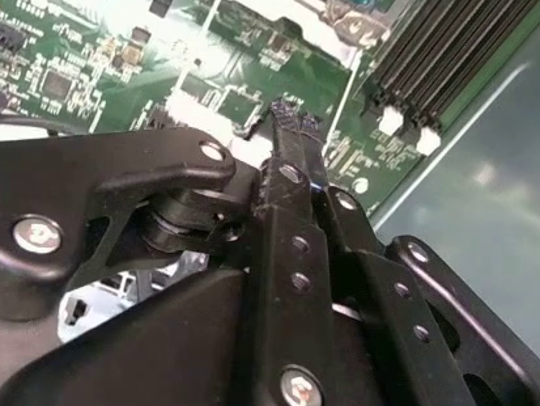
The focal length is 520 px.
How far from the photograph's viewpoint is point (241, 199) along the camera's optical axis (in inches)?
4.56

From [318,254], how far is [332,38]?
0.429 feet

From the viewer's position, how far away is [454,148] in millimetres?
234

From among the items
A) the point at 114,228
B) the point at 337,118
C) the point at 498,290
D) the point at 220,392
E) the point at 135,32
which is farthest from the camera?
the point at 337,118

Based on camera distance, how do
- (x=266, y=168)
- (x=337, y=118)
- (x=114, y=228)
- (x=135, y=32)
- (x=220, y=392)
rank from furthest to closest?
(x=337, y=118) > (x=135, y=32) > (x=266, y=168) > (x=114, y=228) > (x=220, y=392)

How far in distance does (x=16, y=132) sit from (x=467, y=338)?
225 millimetres

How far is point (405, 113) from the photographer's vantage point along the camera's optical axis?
0.222 metres

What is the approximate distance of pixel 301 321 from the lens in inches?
2.96

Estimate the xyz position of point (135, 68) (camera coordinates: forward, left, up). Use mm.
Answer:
(215, 57, 57)

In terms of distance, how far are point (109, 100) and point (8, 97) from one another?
0.044 meters

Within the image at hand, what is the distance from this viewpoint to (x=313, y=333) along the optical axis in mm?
75

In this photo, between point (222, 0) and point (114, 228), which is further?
point (222, 0)

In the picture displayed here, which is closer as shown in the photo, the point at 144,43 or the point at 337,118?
the point at 144,43

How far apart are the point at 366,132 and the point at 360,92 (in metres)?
0.021

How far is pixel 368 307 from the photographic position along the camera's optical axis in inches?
3.70

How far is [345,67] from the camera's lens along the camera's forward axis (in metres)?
0.219

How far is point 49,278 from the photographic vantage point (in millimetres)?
66

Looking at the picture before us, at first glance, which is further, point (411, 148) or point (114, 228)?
point (411, 148)

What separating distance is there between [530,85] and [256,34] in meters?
0.111

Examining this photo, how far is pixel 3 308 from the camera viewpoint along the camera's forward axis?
6.6cm

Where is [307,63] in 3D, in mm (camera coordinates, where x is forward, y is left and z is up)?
(217, -16, 59)

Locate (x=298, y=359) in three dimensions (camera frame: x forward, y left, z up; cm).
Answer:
(6.8, -0.4, -2.0)

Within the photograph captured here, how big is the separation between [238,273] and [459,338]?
1.96 inches
